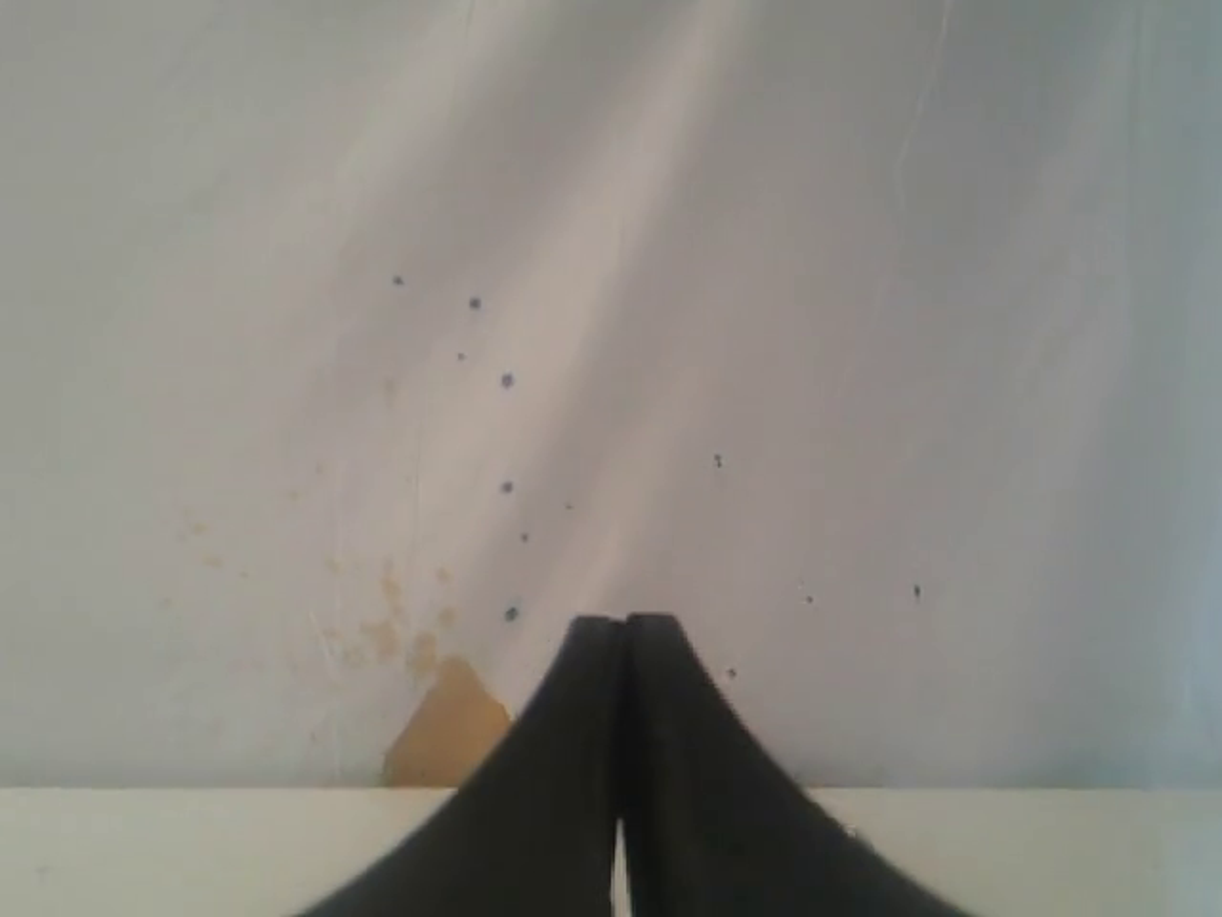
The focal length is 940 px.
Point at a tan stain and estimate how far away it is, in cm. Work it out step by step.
Location: (449, 726)
Edges: (420, 785), (482, 682)
Span in the image = sqrt((482 - 420)**2 + (785 - 682)**2) = 120 px
True span ~ 9.2 cm
Depth = focal length * true span / span in the image = 940 * 9.2 / 120 = 72.1 cm
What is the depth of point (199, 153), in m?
0.61
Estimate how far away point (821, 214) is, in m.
0.67
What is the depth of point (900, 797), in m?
0.76
